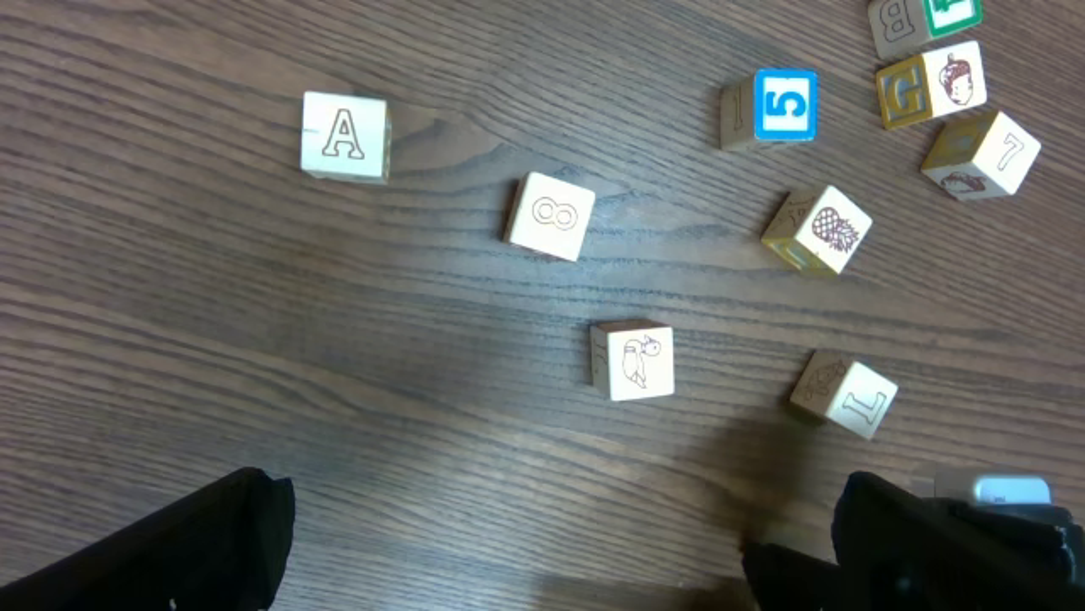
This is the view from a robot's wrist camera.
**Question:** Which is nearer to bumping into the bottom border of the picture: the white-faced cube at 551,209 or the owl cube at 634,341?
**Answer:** the owl cube

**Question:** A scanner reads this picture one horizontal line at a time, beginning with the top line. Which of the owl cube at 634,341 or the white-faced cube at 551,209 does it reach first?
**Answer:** the white-faced cube

